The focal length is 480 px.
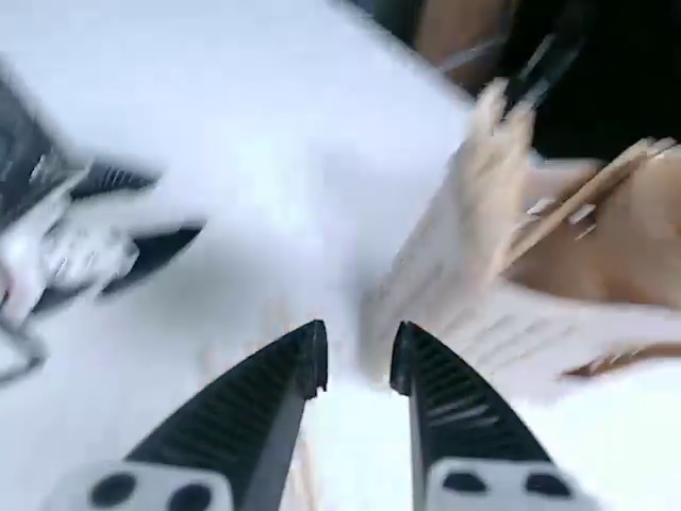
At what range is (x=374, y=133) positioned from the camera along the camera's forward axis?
0.40 meters

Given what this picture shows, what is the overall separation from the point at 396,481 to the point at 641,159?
0.21m

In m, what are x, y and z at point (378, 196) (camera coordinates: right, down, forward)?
(0.022, -0.046, 0.374)

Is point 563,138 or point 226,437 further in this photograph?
point 563,138

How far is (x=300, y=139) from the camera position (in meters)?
0.38

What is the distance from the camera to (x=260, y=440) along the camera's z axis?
0.290 ft

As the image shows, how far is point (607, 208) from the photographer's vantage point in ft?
0.72

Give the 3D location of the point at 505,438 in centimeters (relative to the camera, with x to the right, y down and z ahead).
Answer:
(2.8, 3.3, 8.8)

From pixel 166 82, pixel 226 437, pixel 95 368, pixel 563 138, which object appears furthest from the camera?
pixel 563 138

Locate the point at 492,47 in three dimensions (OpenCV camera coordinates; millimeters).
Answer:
(407, -598, 1382)

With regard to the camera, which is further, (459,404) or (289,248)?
(289,248)

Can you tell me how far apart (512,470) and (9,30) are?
0.46 m

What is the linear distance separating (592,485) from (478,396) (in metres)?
0.26

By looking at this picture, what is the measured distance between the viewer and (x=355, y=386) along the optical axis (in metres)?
0.30

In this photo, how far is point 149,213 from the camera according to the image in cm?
32.2

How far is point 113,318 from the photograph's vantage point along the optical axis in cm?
28.6

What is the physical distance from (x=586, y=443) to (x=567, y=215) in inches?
6.57

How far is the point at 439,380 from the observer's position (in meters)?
0.11

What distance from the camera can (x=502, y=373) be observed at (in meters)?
0.26

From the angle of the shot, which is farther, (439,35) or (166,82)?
(439,35)

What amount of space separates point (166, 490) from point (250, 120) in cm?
34.1

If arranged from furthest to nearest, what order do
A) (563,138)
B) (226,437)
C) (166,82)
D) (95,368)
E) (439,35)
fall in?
(439,35), (563,138), (166,82), (95,368), (226,437)

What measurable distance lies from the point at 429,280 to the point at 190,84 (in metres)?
0.27
